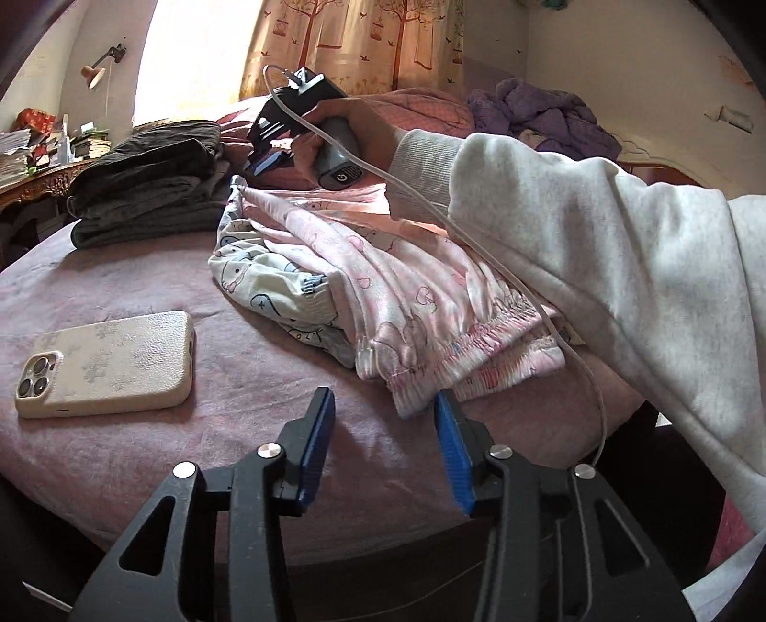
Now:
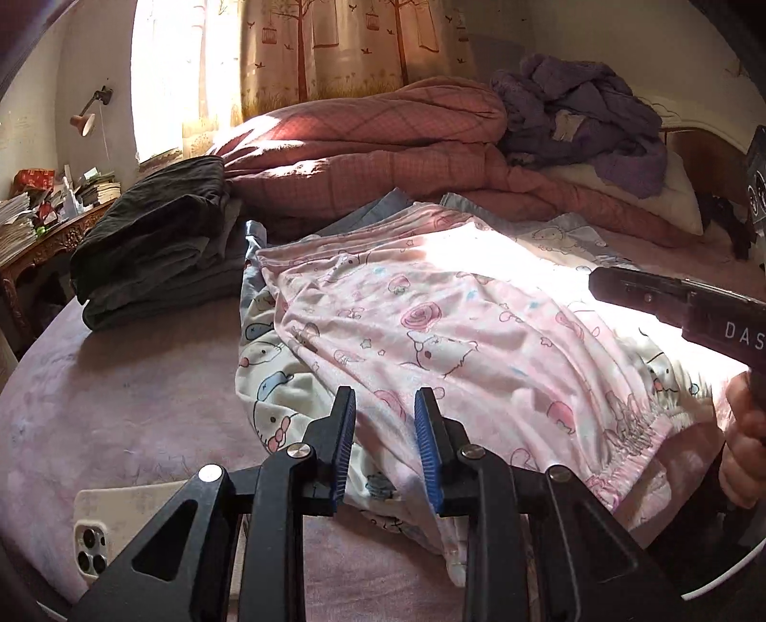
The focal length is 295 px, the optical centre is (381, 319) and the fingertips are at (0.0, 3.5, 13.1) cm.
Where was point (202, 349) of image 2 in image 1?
[178, 253]
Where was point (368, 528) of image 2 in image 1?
[293, 344]
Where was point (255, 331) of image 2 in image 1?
[228, 242]
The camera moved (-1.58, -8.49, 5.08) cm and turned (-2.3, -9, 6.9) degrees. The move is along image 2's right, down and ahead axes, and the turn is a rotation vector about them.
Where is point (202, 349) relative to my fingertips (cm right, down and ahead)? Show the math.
Same point in image 1: (178, 253)
Lens distortion: too large to triangulate
Depth by eye ≈ 23.5 cm
Right of the camera ≈ -16.6 cm
Down from the camera ≈ 2.8 cm
From the fingertips = (right, down, depth) - fingertips = (-16.6, 2.8, 23.5) - (0.0, 3.5, 13.1) = (-16.6, -0.7, 10.4) cm
Between the fingers? no
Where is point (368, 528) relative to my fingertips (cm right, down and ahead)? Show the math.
Same point in image 1: (293, 344)
Lens distortion: too large to triangulate
Depth by eye ≈ 11.1 cm
Right of the camera ≈ -0.6 cm
Down from the camera ≈ 9.7 cm
From the fingertips = (right, down, depth) - fingertips = (-0.6, 9.7, 11.1) - (0.0, 3.5, 13.1) = (-0.6, 6.2, -2.0) cm
Between the fingers? no
